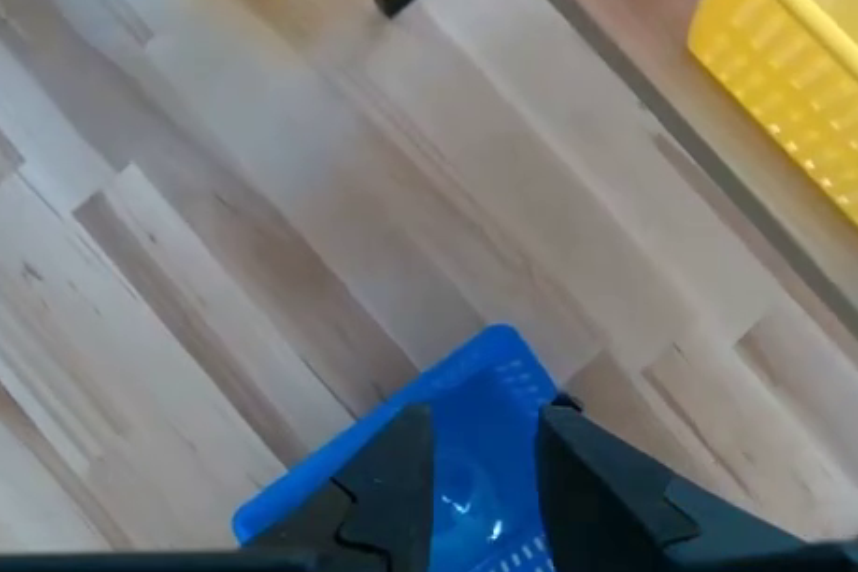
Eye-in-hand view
lateral move to align with the yellow basket located at (806, 58) (centimetres; count right as positive): 7.8
fingertips to the blue basket located at (486, 387) (centimetres): 21.6
axial distance tip to the yellow basket located at (806, 58) (centimetres): 5.8
the yellow basket located at (806, 58) up/down from approach axis (gripper frame) (centimetres; use signs: + is down): -6.4
